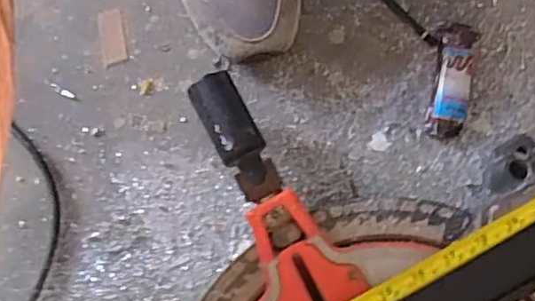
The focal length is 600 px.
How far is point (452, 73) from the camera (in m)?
0.55
